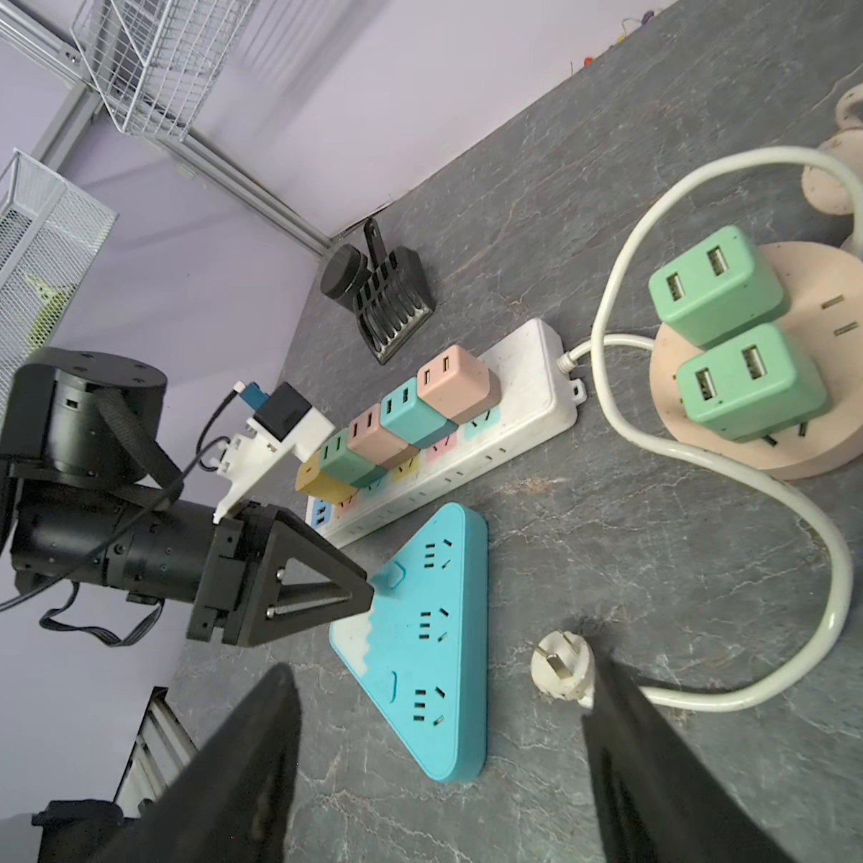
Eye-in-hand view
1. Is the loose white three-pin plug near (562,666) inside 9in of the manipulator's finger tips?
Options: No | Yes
Yes
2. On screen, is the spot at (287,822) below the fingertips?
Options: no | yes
yes
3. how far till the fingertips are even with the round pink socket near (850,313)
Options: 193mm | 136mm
136mm
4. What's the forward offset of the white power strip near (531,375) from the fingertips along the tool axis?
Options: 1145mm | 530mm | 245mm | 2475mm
245mm
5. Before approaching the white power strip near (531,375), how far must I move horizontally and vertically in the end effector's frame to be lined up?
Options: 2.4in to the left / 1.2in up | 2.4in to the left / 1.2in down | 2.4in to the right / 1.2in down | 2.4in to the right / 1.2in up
2.4in to the right / 1.2in down
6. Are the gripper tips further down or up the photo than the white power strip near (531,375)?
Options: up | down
down
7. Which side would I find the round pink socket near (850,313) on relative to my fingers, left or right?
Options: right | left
right
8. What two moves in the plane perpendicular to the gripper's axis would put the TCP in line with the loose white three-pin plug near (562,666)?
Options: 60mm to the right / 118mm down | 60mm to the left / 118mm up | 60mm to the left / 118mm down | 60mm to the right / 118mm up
60mm to the right / 118mm down
